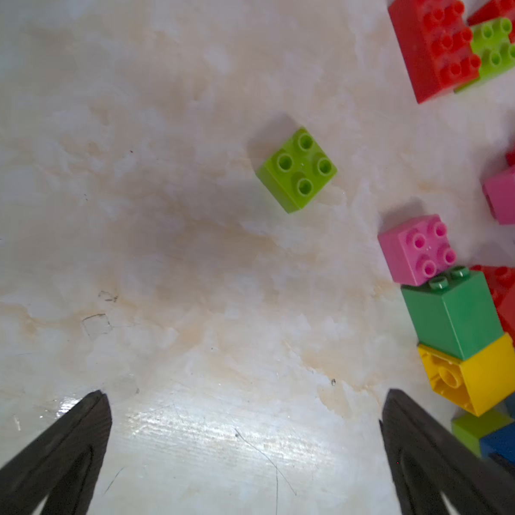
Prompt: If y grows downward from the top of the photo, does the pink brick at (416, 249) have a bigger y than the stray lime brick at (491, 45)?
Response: Yes

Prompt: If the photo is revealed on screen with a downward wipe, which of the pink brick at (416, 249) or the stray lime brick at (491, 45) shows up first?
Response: The stray lime brick

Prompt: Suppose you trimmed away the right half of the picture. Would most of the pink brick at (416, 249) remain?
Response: No

